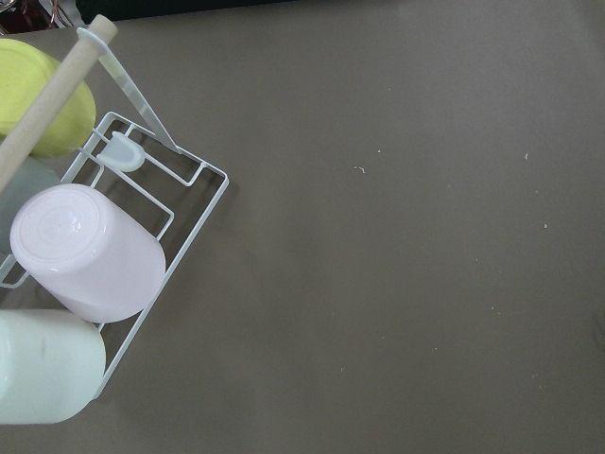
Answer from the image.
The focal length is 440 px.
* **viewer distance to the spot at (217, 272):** 40 centimeters
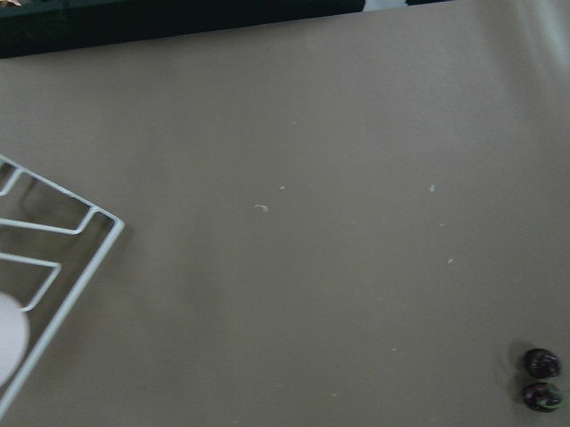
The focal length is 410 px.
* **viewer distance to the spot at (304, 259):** 36 centimeters
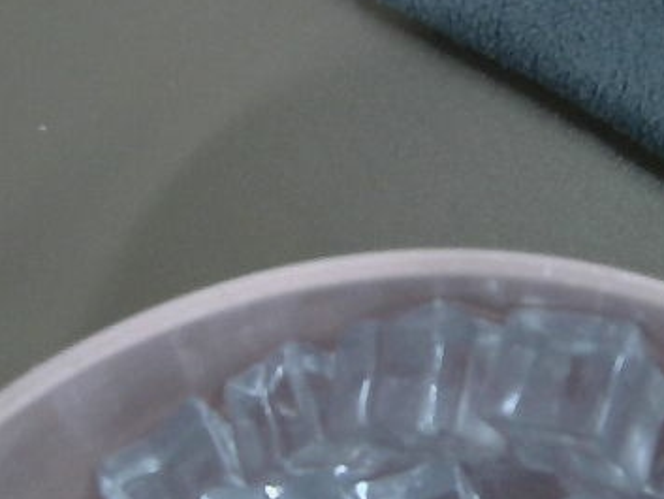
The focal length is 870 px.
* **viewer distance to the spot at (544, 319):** 13 centimeters
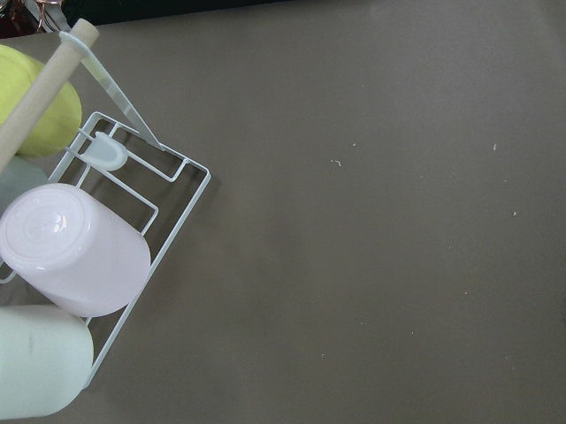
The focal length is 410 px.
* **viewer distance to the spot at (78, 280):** 25 centimeters
